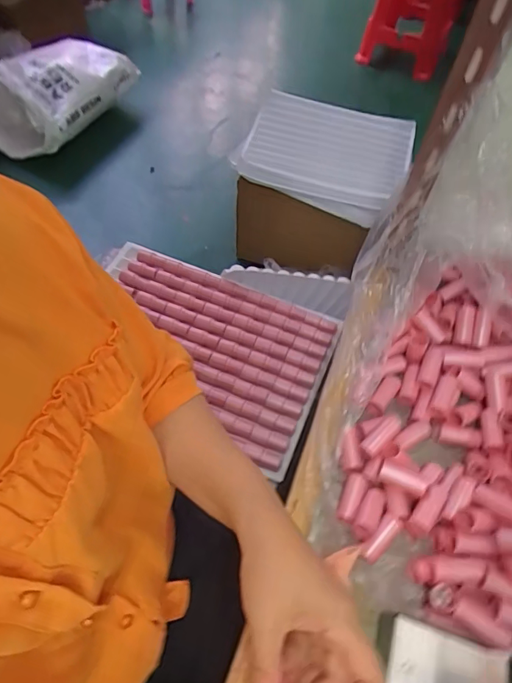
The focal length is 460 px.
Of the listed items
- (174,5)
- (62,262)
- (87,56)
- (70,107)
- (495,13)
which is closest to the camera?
(62,262)

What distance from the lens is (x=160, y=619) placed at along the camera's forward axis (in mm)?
396

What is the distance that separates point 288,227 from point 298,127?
271 millimetres

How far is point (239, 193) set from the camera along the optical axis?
1.314m

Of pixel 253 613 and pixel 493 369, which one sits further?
pixel 493 369

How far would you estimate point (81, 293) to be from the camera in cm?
26.3

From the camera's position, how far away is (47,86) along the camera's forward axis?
5.407ft

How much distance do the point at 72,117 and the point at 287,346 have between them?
140.8cm

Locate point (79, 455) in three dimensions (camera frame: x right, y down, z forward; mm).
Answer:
(-107, 69, 276)

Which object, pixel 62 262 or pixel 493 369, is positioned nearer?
pixel 62 262

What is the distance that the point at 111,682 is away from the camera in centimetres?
37.7

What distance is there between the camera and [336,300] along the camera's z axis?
854 millimetres

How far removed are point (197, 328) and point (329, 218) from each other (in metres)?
0.621

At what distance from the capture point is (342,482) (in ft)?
1.597

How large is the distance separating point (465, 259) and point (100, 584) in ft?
1.489

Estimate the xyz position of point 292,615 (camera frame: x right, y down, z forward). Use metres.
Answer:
(0.025, 0.183, 0.306)

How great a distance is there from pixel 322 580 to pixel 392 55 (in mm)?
2732

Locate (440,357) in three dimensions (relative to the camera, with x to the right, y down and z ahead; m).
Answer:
(0.220, 0.019, 0.544)

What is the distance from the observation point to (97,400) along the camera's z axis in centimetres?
28.8

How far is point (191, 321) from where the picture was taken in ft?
2.608

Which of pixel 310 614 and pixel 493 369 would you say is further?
pixel 493 369

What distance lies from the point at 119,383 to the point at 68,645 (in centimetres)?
19.5

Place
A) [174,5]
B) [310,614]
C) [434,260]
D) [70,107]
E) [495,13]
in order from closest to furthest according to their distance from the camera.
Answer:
[310,614]
[495,13]
[434,260]
[70,107]
[174,5]
